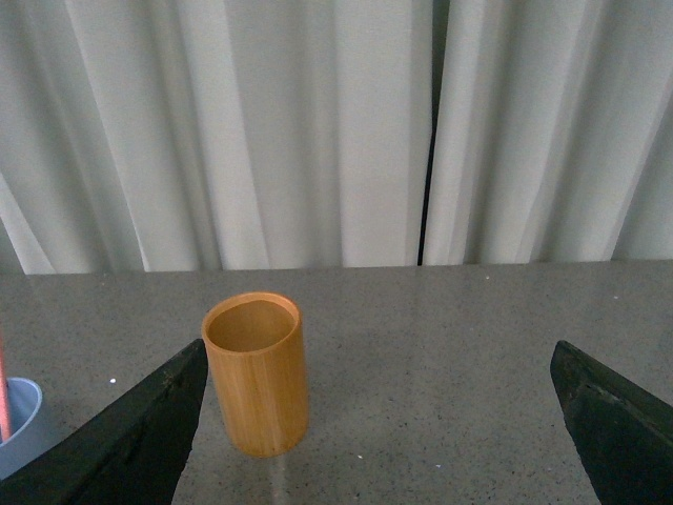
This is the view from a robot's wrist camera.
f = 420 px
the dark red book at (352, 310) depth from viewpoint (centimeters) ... Dark red book not found
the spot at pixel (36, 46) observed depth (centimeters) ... 53.0
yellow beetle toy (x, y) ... Can't see any yellow beetle toy
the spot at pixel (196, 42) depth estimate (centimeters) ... 50.2
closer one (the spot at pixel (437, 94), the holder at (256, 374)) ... holder at (256, 374)
